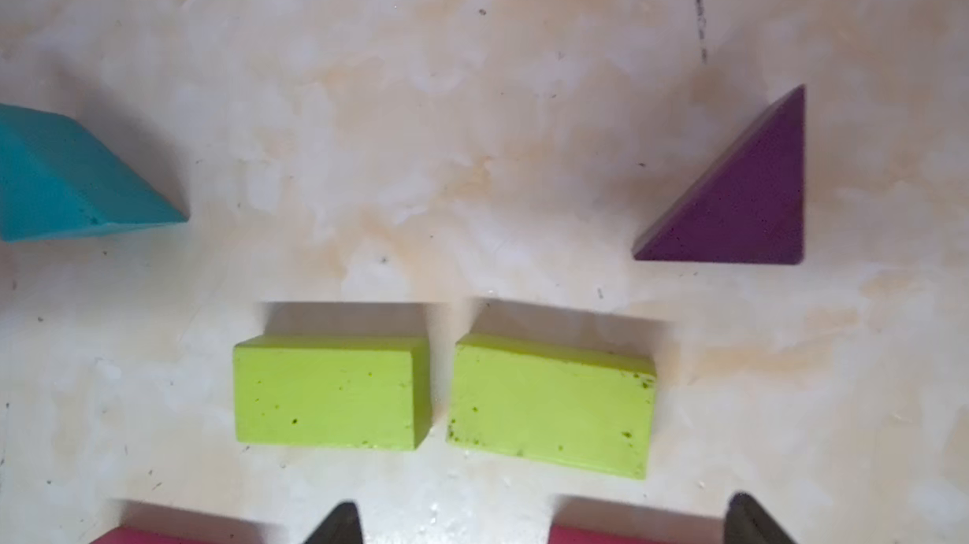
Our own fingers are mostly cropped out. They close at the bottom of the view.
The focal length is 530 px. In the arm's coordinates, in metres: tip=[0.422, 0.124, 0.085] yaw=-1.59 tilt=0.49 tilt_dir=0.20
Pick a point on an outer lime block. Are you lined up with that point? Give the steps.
Outer lime block: pixel (542, 401)
Where the gripper would land: (558, 428)
Error right in the picture ≈ -0.004 m
Error up in the picture ≈ 0.007 m
Picture right, in the arm's axes = (cos(yaw), sin(yaw)) = (cos(-1.59), sin(-1.59)) = (-0.019, -1.000)
Picture up, in the arm's axes = (-sin(yaw), cos(yaw)) = (1.000, -0.019)
Move = error right × picture right + error up × picture up = -0.004 × (-0.019, -1.000) + 0.007 × (1.000, -0.019) = (0.007, 0.004) m
Target = tip + move = (0.422, 0.124) + (0.007, 0.004) = (0.429, 0.128) m
Length of the move = √(0.007² + 0.004²) = 0.008 m
Lined up (within 0.02 m)? 0.008 < 0.02, so yes
